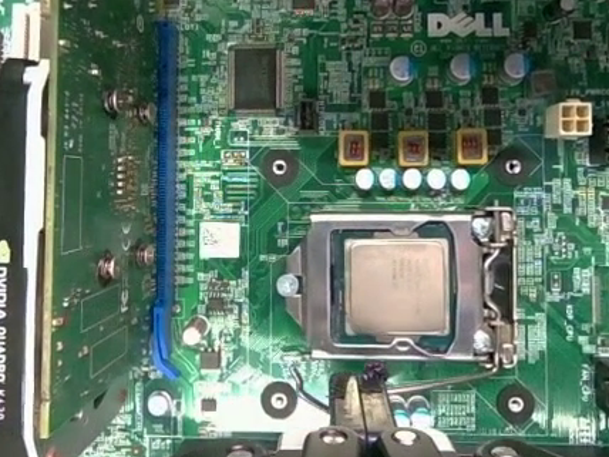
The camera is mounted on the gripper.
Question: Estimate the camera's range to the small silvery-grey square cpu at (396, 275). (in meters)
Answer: 0.18 meters

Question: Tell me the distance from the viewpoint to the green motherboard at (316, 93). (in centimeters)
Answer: 19 centimeters

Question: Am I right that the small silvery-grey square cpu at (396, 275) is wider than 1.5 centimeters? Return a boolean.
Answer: true

